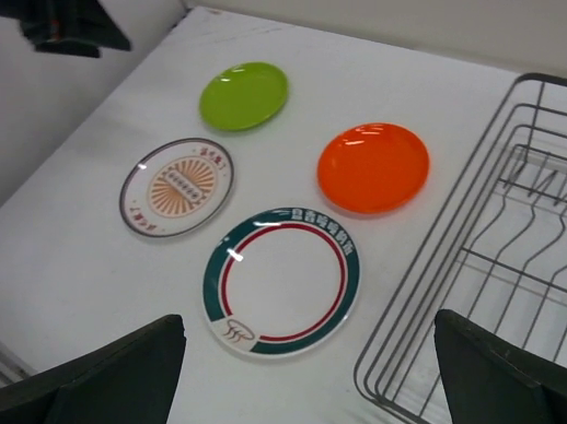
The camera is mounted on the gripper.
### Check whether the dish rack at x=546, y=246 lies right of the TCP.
yes

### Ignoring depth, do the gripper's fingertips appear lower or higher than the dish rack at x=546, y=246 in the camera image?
The gripper's fingertips are lower in the camera image.

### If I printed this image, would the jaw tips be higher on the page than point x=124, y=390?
Yes.

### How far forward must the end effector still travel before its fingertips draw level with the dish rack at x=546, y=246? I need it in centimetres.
25cm or so.

